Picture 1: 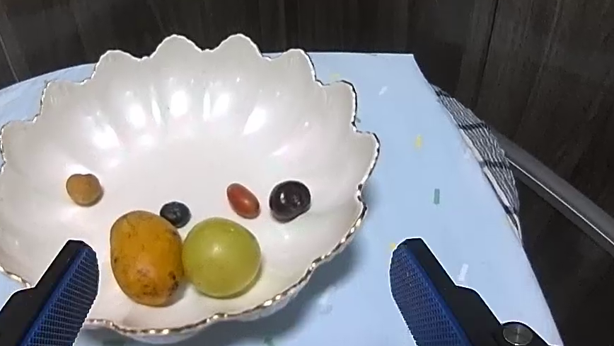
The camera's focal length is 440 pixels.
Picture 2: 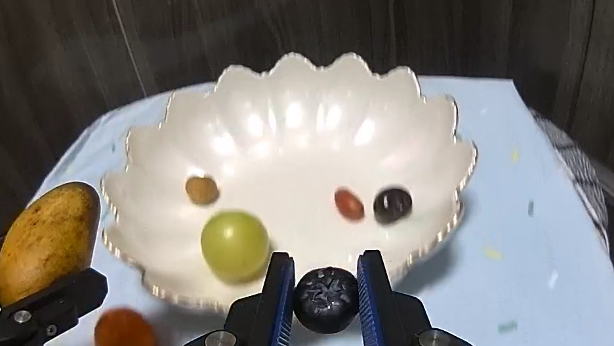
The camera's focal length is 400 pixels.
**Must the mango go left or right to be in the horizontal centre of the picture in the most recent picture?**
right

